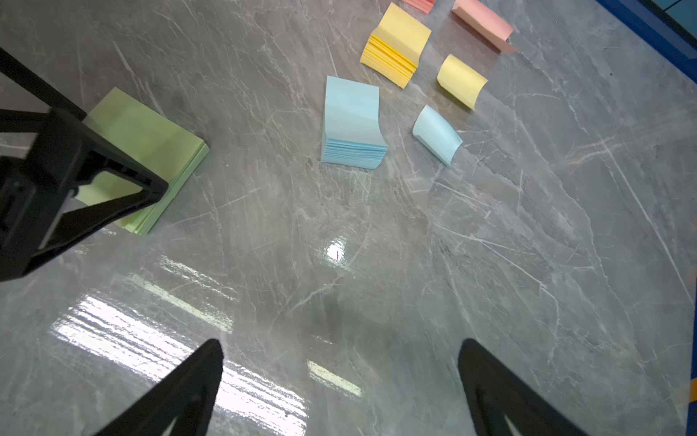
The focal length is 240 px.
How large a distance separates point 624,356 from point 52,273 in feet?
1.71

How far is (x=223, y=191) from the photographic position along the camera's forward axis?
0.20 metres

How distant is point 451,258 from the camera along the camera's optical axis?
234 mm

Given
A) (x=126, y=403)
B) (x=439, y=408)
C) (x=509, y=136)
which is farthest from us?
(x=509, y=136)

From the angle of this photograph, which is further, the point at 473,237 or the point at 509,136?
the point at 509,136

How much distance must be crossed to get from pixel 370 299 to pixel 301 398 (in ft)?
0.29

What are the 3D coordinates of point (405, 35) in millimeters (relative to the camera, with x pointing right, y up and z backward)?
(68, 173, -256)

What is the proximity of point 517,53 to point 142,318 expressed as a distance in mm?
458

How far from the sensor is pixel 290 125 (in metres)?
0.22

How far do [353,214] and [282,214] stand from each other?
61 millimetres

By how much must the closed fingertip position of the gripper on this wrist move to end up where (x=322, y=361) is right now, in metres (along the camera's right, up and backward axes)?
(-0.015, -0.059, -0.098)

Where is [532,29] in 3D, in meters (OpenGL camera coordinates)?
(0.248, 0.220, -0.315)

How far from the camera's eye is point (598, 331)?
0.852 feet

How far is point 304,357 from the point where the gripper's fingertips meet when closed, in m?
0.11

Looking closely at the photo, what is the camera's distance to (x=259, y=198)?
20.3 cm

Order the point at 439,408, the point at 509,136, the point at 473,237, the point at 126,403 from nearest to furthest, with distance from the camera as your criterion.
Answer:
the point at 126,403, the point at 439,408, the point at 473,237, the point at 509,136

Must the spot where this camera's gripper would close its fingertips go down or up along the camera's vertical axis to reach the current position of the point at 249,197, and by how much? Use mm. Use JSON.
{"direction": "up", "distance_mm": 62}

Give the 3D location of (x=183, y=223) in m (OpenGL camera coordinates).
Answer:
(-0.121, -0.008, -0.187)

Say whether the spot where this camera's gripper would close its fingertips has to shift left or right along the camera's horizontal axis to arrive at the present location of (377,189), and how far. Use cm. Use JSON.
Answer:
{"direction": "right", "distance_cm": 3.3}

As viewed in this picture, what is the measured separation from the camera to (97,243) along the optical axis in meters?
0.17

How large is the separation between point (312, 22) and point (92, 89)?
0.19 m

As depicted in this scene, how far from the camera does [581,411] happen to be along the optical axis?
0.24 m

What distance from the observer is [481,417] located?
3.22 inches

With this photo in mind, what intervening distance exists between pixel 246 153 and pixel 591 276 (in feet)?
1.25

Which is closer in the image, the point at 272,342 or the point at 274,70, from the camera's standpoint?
the point at 272,342

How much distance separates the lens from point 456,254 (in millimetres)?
236
